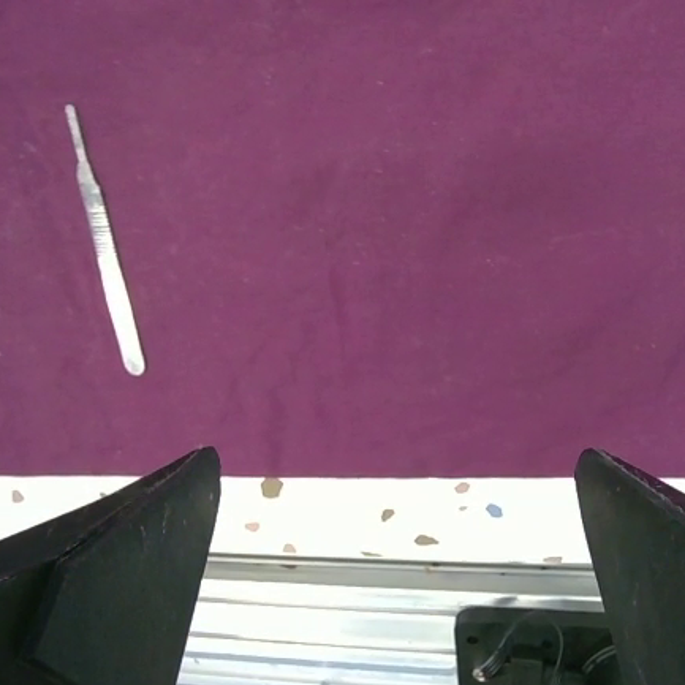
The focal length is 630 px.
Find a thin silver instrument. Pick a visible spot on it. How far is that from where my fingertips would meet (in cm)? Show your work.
Where the fingertips would meet: pixel (397, 464), depth ≈ 14.9 cm
Thin silver instrument: pixel (122, 315), depth ≈ 30.2 cm
Forward = object depth - fingertip depth = 30.2 - 14.9 = 15.3 cm
Right of the fingertips ≈ -13.5 cm
Down from the fingertips ≈ -5.4 cm
Distance = sqrt(forward^2 + right^2 + down^2) = sqrt(15.3^2 + (-13.5)^2 + (-5.4)^2) = 21.1 cm
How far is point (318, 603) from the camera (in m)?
0.363
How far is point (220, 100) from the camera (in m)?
0.251
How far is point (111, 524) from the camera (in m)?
0.096
